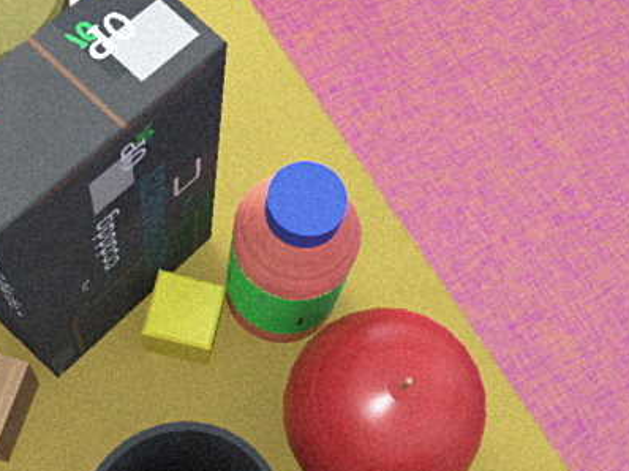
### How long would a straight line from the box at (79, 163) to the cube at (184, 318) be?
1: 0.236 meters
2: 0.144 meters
2: 0.144 meters

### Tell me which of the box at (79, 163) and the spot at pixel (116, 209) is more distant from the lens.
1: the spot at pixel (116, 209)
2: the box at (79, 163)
1: the spot at pixel (116, 209)

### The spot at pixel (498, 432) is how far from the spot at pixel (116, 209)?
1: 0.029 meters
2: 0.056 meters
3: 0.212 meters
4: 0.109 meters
3: 0.212 meters

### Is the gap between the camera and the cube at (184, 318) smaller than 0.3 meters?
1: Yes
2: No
2: No

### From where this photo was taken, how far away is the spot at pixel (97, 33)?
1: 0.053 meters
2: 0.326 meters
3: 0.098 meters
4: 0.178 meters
2: 0.326 meters

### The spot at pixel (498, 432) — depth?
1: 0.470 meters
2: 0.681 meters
1: 0.470 meters

